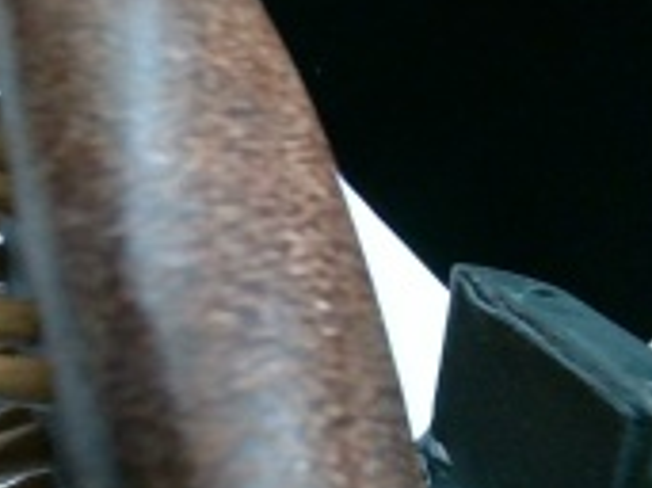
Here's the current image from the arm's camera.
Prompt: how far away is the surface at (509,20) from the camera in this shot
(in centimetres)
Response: 89.2 centimeters from the camera.

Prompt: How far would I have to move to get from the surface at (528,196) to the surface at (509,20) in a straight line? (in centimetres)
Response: Approximately 17.2 centimeters.

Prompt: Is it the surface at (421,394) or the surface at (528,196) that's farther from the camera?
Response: It would be the surface at (528,196).

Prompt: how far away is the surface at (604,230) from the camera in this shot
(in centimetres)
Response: 91.0 centimeters from the camera.

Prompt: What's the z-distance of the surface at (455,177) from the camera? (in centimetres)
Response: Roughly 88.5 centimeters.

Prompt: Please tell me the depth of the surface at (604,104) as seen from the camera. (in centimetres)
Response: 91.0 centimeters, roughly.

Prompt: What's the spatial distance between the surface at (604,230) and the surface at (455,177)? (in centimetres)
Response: They're about 15.8 centimeters apart.

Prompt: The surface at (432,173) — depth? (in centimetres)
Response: I'd say 88.2 centimeters.

